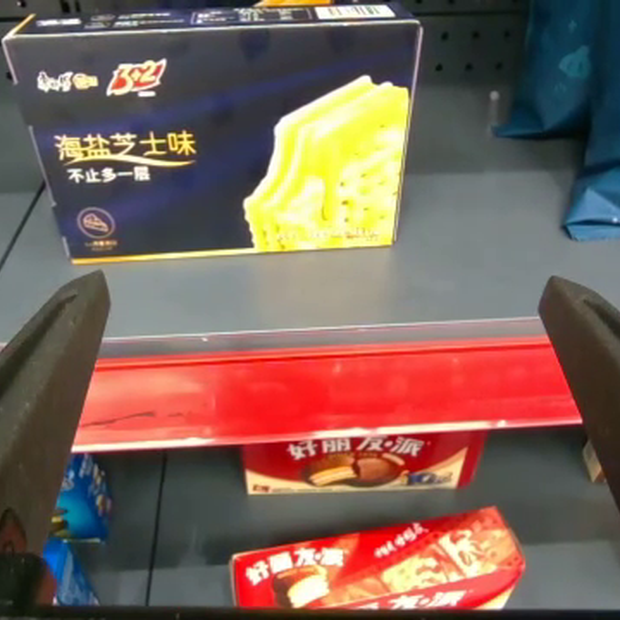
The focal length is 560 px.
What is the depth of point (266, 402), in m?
0.244
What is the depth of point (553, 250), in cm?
28.2
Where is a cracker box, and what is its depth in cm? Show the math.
Pixel: (214, 130)
Edge pixels: (33, 140), (408, 120)
Size in the image = √((408 − 33)² + (140 − 120)²) = 376 px
True size ≈ 16.9 cm
Distance = focal length × true size ÷ size in the image = 560 × 16.9 ÷ 376 = 25.2 cm
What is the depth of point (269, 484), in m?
0.631
